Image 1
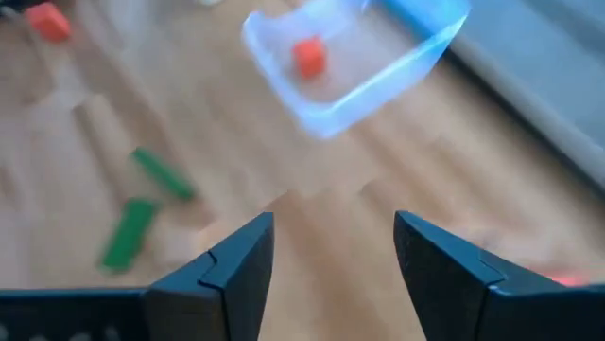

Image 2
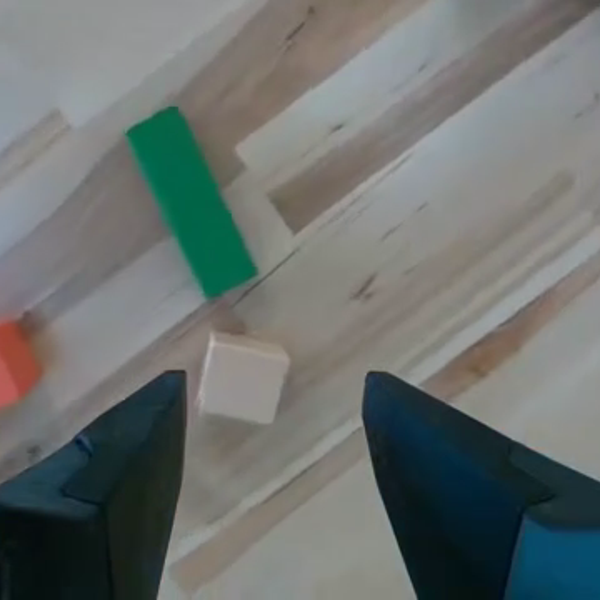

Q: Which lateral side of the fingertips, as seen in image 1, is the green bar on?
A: left
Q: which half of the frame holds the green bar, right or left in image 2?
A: left
